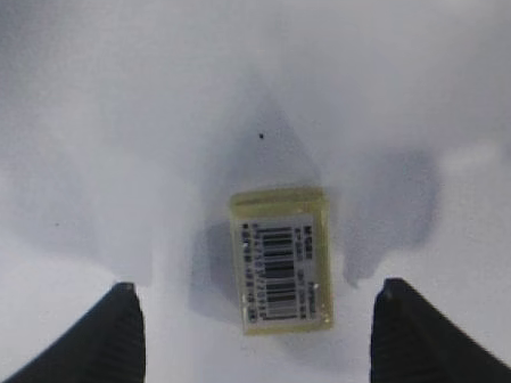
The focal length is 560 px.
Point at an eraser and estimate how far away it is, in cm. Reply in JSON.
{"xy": [280, 258], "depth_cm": 12.6}
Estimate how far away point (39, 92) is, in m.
0.130
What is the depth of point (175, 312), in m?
0.142
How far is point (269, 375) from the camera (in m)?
0.146
